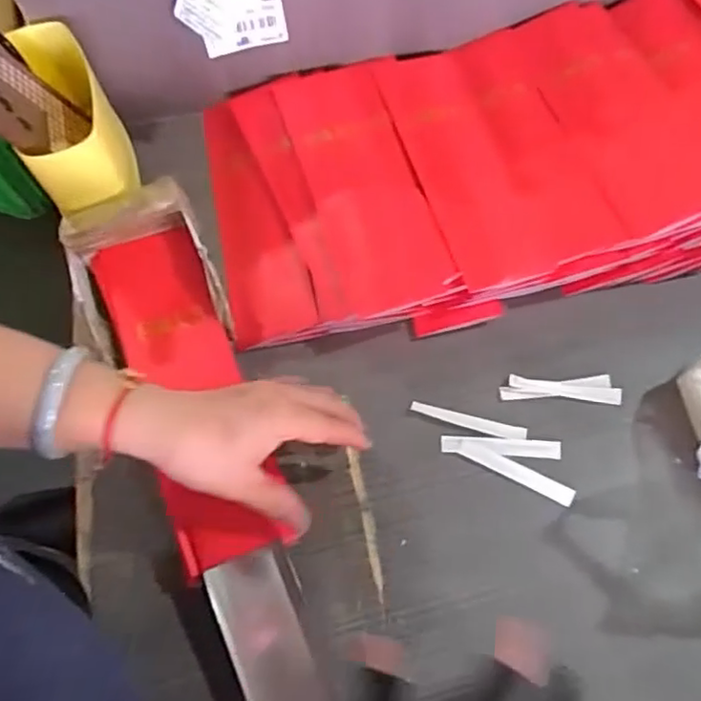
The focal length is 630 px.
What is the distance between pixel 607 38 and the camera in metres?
0.59

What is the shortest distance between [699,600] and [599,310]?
0.24 m

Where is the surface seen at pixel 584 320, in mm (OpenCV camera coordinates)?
(204, -26, 532)

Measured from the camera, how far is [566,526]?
46.1 cm

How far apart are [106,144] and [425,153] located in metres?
0.27

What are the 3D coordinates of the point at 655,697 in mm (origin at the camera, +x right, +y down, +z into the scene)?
(203, 231, 412)

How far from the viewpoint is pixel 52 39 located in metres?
0.55

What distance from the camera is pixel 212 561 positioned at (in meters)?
0.44

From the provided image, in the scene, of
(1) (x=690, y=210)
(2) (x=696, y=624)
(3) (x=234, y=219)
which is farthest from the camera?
(3) (x=234, y=219)

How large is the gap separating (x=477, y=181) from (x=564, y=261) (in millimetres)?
110

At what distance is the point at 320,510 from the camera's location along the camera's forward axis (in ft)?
1.57

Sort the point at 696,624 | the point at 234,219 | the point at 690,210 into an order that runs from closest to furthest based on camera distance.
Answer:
the point at 696,624, the point at 690,210, the point at 234,219

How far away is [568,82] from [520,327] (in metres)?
0.24

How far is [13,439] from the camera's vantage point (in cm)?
39.5

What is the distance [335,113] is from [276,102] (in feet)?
0.20

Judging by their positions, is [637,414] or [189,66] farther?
[189,66]

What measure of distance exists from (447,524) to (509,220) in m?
0.26

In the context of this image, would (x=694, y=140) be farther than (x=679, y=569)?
Yes

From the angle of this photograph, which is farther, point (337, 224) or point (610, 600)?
point (337, 224)

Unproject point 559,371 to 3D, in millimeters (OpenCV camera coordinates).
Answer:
(173, 18, 510)

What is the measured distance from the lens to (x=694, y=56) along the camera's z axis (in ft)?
1.83

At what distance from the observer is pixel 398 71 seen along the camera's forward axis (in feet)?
2.06

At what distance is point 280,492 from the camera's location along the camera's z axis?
414 millimetres
